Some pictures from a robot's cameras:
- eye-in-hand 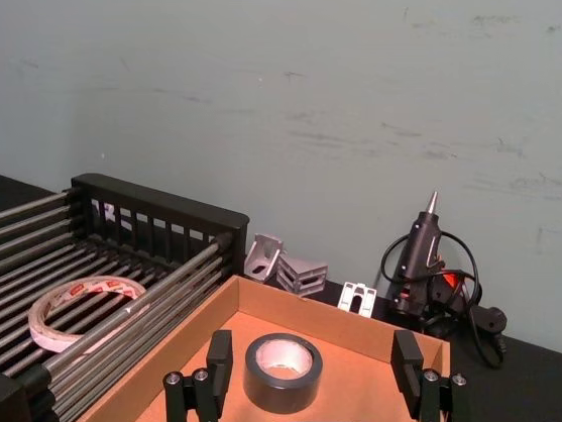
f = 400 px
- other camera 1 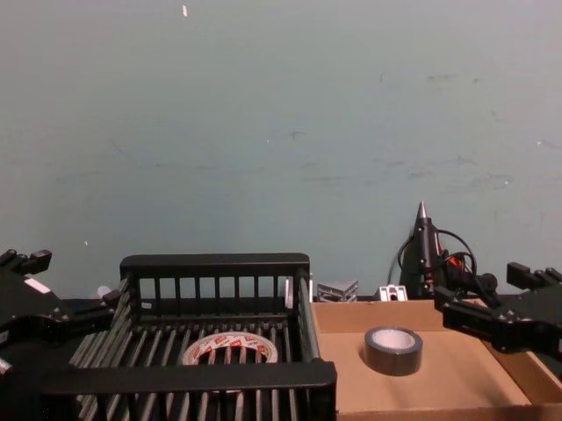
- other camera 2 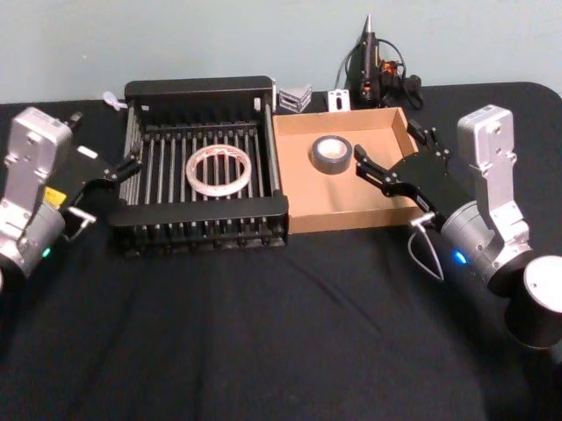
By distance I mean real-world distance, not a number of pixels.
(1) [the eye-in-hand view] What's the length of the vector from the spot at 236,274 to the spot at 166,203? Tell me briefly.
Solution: That's roughly 105 mm.
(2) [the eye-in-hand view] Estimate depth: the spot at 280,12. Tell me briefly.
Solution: I'd say 407 mm.
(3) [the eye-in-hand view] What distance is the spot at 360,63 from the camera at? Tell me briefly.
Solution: It's roughly 386 mm from the lens.
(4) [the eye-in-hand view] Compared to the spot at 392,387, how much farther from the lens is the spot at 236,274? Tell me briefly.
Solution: The gap is 65 mm.
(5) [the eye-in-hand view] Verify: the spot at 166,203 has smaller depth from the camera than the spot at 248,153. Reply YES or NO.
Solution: YES
